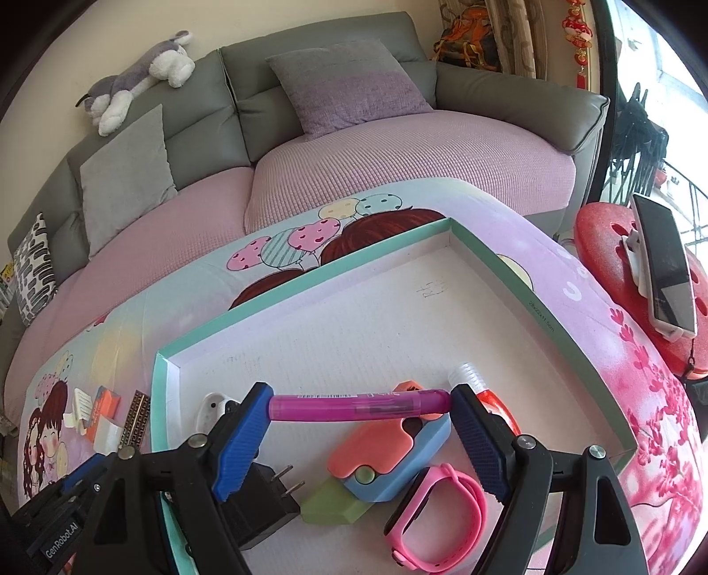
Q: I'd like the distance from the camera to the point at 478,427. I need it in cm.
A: 8.0
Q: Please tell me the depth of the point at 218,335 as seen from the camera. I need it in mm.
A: 208
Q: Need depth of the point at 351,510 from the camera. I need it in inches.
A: 4.6
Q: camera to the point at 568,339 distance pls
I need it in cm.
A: 13.3
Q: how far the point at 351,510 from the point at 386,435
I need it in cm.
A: 4.7
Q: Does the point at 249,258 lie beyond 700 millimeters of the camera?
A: nope
